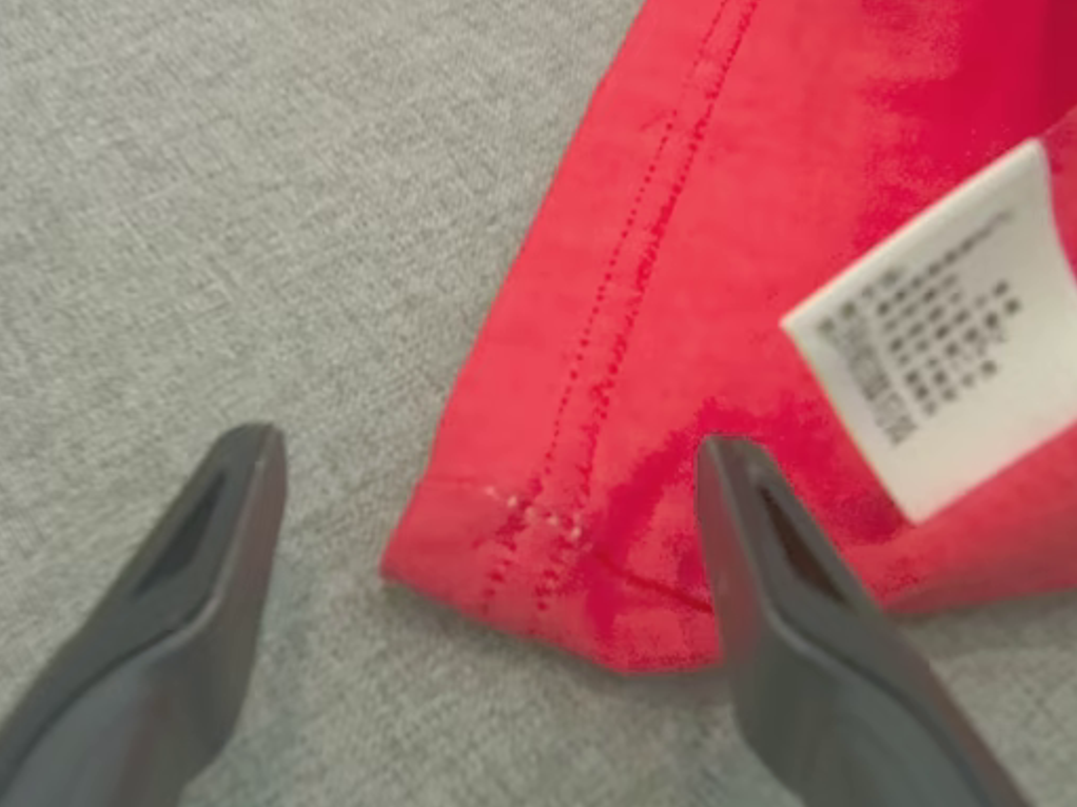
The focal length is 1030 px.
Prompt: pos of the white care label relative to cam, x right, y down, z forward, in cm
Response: (4.8, -0.7, 9.8)

